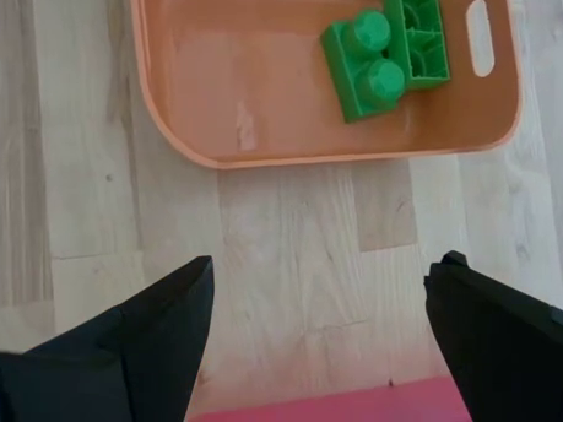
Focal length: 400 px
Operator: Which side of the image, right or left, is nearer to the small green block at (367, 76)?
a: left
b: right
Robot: b
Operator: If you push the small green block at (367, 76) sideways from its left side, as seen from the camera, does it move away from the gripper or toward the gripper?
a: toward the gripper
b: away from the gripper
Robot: b
